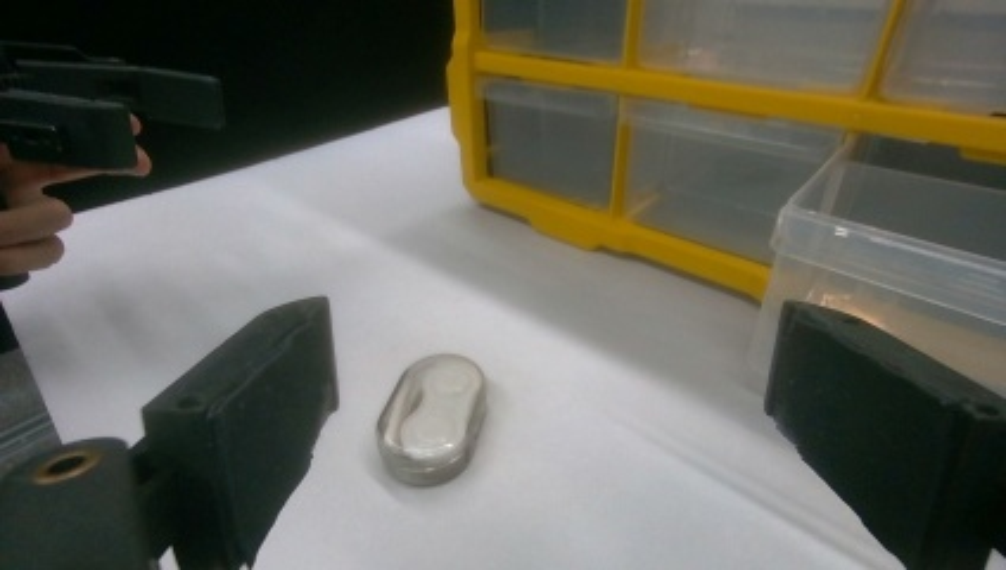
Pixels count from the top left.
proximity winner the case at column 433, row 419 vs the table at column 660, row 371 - The case.
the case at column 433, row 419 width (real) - 4 centimeters.
